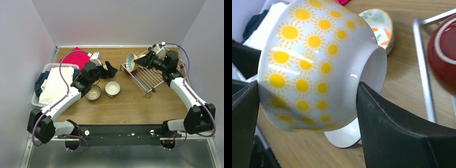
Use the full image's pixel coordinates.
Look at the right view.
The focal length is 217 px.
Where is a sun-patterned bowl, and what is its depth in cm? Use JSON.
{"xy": [316, 56], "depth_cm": 13.3}
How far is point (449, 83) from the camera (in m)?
0.25
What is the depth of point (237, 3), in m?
0.76
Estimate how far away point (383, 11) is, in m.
0.40
